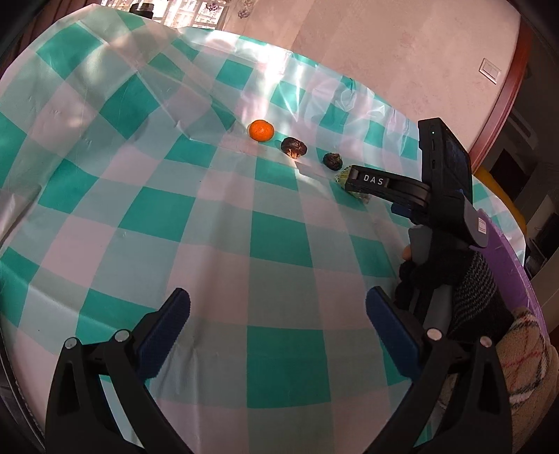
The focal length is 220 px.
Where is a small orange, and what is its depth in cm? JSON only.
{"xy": [261, 130], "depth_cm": 31.4}
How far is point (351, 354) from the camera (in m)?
0.14
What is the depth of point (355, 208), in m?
0.29
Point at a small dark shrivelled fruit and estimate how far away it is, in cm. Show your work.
Position in the image: (292, 147)
Edge pixels: (283, 139), (303, 155)
Size in the image = √((303 - 283)² + (155 - 139)²) = 26 px
True size ≈ 3.9 cm
Distance from the camera = focal length × true size / size in the image = 220 × 3.9 / 26 = 33.0 cm
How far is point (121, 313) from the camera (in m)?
0.10
